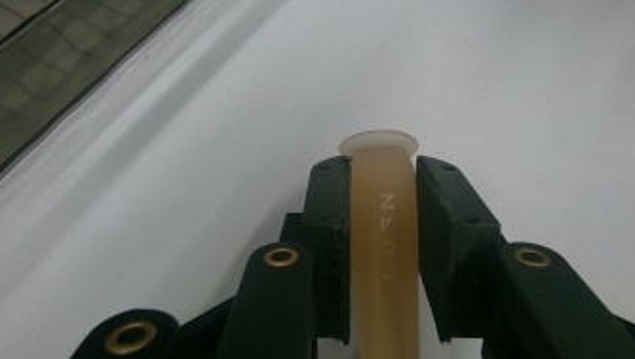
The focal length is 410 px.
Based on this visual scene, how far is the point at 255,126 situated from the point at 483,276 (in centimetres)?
8.8

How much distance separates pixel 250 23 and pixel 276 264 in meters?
0.114

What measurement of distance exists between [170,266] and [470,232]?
84mm

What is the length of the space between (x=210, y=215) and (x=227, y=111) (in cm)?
3.7

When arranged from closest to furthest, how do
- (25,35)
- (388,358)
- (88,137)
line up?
(388,358), (25,35), (88,137)

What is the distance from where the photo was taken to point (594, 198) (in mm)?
121

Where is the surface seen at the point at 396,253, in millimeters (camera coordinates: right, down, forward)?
(16, 15, 81)

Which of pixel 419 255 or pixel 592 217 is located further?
pixel 592 217

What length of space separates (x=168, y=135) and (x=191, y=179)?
1.8cm

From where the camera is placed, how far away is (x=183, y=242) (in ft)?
0.398

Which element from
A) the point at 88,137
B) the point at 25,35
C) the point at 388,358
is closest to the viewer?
the point at 388,358

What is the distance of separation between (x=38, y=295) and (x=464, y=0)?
0.173m

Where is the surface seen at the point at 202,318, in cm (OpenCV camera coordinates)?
(-1.9, 2.2, 6.9)

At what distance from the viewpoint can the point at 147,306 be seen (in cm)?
11.4

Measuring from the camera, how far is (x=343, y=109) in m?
0.138

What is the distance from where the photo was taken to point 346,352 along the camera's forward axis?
0.296 ft

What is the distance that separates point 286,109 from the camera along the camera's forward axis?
0.455 feet

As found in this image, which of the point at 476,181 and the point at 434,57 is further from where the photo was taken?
the point at 434,57

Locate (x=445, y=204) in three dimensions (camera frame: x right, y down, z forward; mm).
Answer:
(24, 5, 77)

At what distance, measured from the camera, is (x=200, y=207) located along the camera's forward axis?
0.125 metres

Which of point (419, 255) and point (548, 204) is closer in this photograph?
point (419, 255)

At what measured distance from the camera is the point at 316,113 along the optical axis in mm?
138

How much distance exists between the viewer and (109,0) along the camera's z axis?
12.9cm
